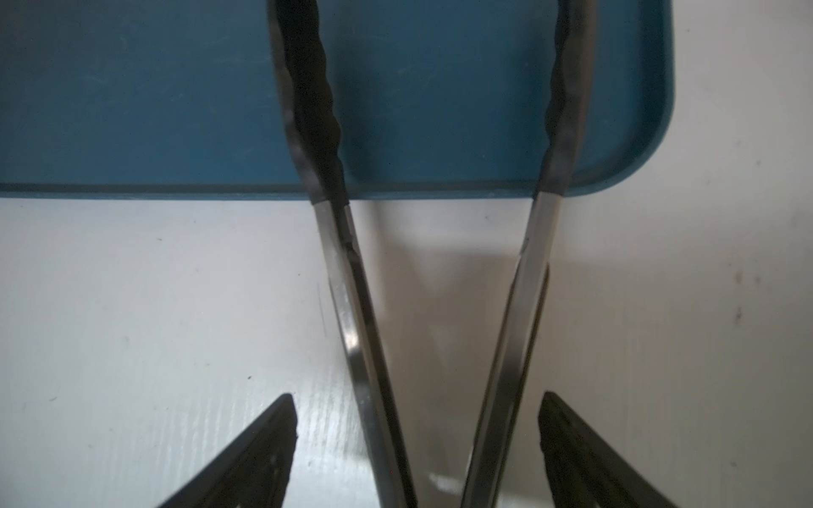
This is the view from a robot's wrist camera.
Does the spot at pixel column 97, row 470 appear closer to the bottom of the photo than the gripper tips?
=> Yes.
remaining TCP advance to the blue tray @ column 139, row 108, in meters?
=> The forward offset of the blue tray @ column 139, row 108 from the gripper's fingertips along the gripper's axis is 0.093 m.
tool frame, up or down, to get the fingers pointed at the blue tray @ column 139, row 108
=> For pointing at the blue tray @ column 139, row 108, the required vertical shift in gripper coordinates is up.
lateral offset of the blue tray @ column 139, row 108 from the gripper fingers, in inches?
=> I need to move sideways to line up with the blue tray @ column 139, row 108, and the move is 5.4 in to the left.
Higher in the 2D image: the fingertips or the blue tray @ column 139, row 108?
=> In the 2D image, the blue tray @ column 139, row 108 appears higher than the fingertips.
